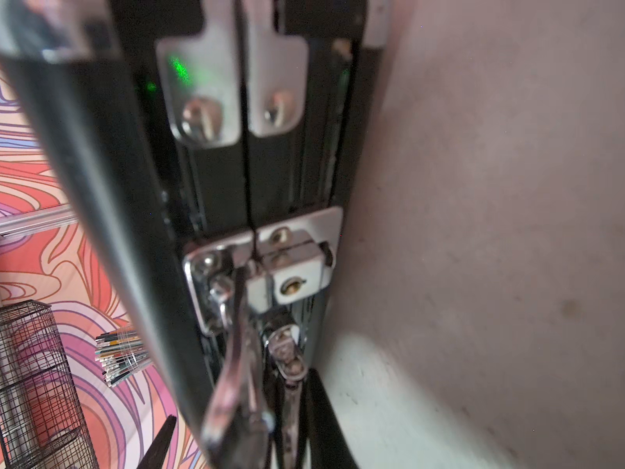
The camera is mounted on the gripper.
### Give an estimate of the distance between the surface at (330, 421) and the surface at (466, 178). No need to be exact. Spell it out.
seven centimetres

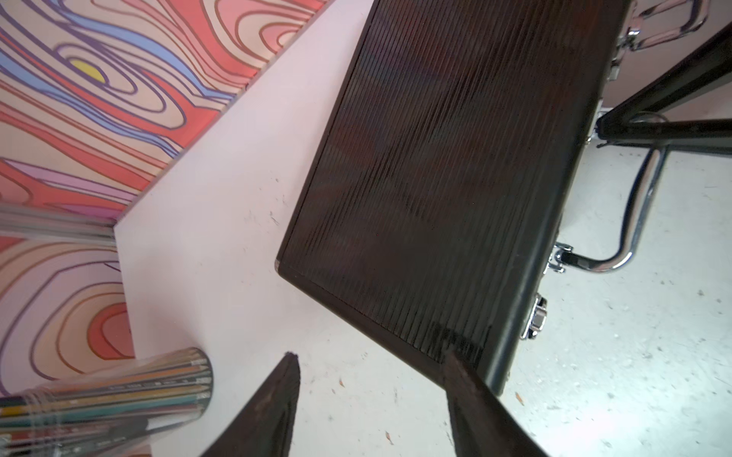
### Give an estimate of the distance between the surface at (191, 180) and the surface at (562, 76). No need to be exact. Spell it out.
forty-eight centimetres

